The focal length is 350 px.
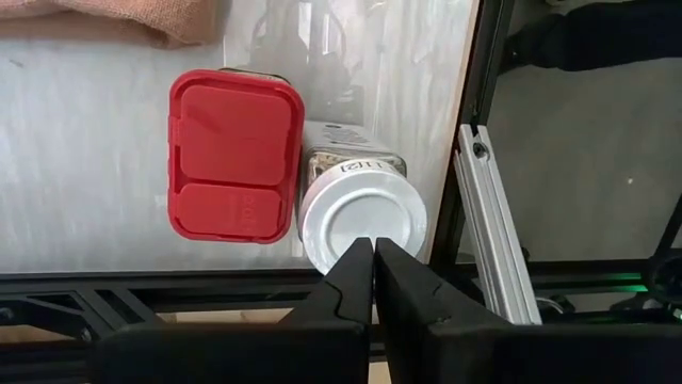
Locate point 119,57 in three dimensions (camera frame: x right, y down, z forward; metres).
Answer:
(-0.116, -0.072, 0.177)

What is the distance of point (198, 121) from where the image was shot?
12.1 centimetres

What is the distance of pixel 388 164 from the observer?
4.80 inches

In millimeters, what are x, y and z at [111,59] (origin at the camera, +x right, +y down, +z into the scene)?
(-120, -70, 177)

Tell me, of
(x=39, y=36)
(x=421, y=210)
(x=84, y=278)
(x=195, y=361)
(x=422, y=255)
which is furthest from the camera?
(x=422, y=255)

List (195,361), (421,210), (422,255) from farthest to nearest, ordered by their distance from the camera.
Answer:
(422,255)
(421,210)
(195,361)

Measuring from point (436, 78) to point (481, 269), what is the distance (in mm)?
121

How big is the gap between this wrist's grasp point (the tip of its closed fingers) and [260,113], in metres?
0.06

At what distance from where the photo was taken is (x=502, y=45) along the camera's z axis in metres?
0.22

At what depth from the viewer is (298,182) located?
142mm

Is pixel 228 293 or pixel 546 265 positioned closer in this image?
pixel 228 293

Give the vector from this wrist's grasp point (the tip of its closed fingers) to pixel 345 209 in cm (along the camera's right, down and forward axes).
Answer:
(-0.9, -1.4, 0.3)

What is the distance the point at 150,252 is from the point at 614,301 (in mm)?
376

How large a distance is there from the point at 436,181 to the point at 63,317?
0.808ft

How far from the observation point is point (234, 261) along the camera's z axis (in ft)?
0.76

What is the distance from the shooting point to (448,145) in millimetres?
233

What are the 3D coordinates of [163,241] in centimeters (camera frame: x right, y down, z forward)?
(-11.3, 2.9, 21.6)

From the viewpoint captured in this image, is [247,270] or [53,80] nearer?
[53,80]

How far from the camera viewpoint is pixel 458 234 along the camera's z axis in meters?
0.26

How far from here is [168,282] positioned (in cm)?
21.7

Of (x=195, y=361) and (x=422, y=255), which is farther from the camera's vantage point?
(x=422, y=255)

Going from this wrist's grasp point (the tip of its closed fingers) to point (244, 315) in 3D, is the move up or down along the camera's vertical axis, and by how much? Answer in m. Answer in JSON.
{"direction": "down", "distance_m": 0.062}

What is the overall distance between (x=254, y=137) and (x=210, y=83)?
2.3 cm

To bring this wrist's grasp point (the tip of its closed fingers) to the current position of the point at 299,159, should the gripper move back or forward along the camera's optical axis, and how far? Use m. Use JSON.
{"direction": "forward", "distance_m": 0.031}

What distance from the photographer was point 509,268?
195mm

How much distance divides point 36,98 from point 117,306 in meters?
0.12

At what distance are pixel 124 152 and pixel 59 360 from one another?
0.457 ft
